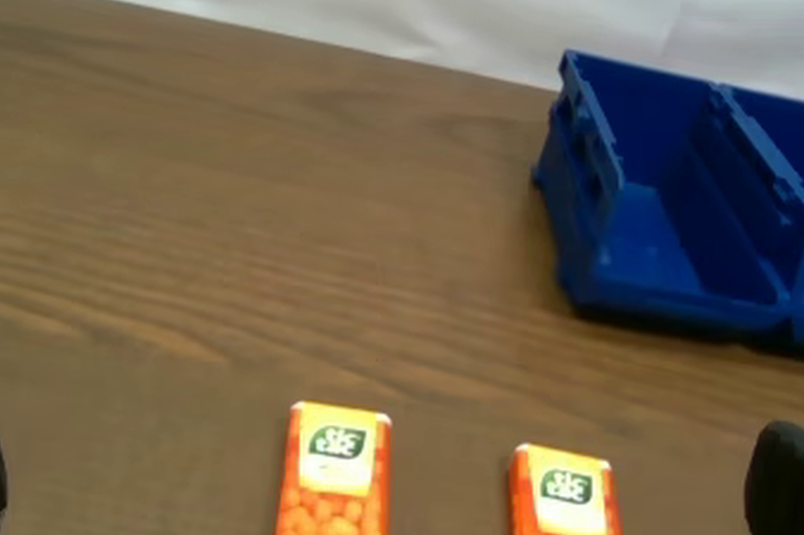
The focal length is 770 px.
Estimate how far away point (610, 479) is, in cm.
29.2
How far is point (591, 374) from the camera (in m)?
0.354
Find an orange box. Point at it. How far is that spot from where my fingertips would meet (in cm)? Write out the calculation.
Where the fingertips would meet: pixel (361, 468), depth ≈ 9.6 cm
Orange box: pixel (331, 521), depth ≈ 25.9 cm
Forward = object depth - fingertip depth = 25.9 - 9.6 = 16.3 cm
Right of the fingertips ≈ -0.9 cm
Down from the fingertips ≈ 7.8 cm
Straight-line distance = √(forward² + right² + down²) = √(16.3² + (-0.9)² + 7.8²) = 18.1 cm
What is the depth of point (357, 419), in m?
0.293
